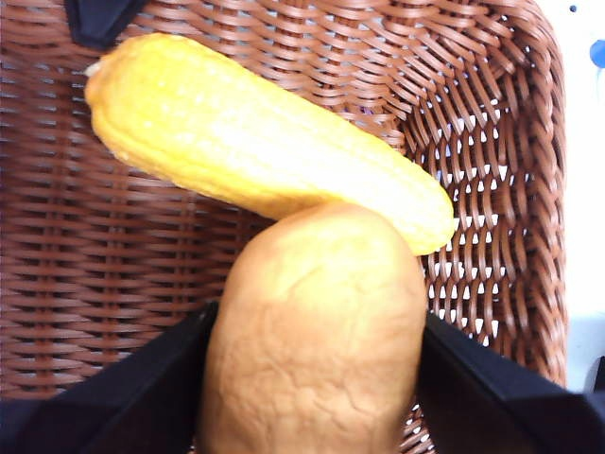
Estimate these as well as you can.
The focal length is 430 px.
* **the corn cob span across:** 4.0 cm
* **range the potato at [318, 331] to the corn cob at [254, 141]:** 6.5 cm
